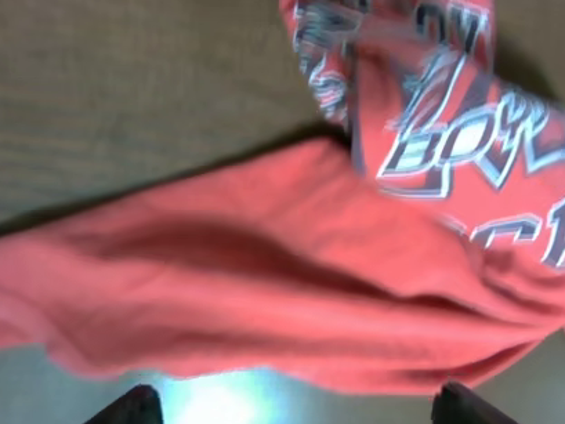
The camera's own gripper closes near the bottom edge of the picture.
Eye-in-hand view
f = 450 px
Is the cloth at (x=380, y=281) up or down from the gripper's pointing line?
down

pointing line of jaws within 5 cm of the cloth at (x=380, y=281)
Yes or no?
no

